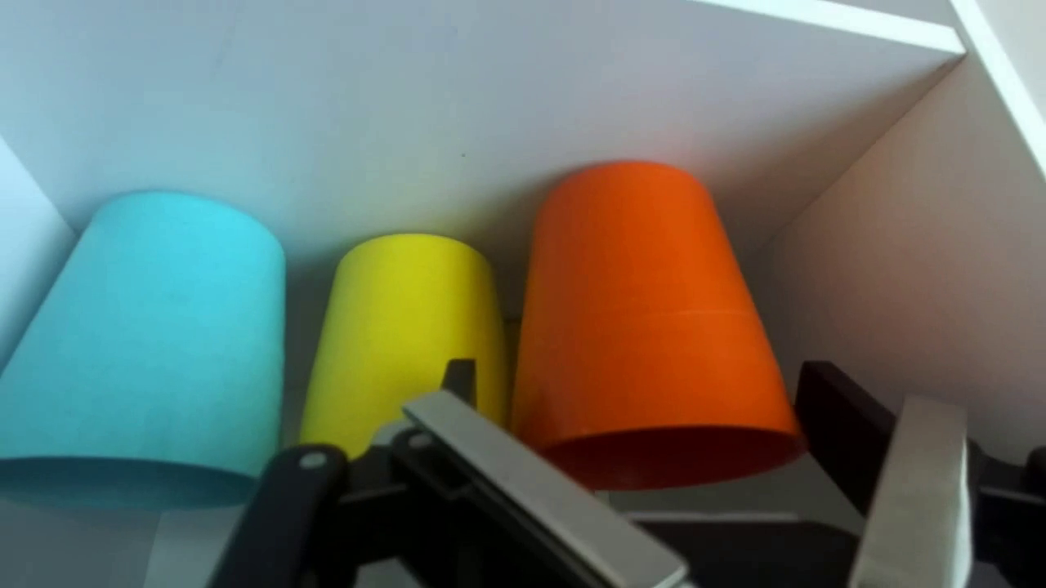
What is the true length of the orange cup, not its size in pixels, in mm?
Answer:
97 mm
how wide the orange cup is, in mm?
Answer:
69 mm
